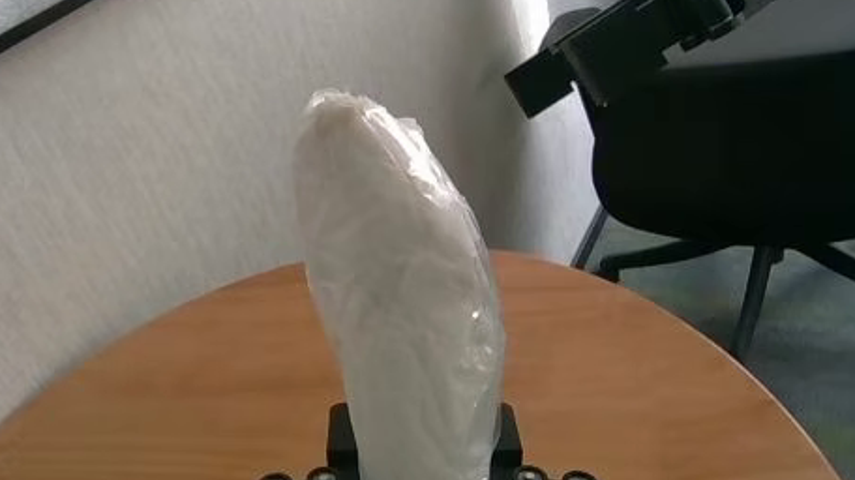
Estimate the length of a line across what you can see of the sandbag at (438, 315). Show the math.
True size ≈ 3.7 cm
Edge pixels: (330, 341), (499, 301)
Size in pixels = √((499 - 330)² + (341 - 301)²) = 174 px
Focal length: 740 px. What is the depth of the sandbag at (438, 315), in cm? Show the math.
Depth = focal length · true size / size in pixels = 740 · 3.7 / 174 = 15.7 cm
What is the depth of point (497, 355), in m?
0.156
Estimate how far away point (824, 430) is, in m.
1.164
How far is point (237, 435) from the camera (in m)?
0.483
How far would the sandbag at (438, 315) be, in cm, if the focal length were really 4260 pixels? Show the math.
Depth = focal length · true size / size in pixels = 4260 · 3.7 / 174 = 90.6 cm
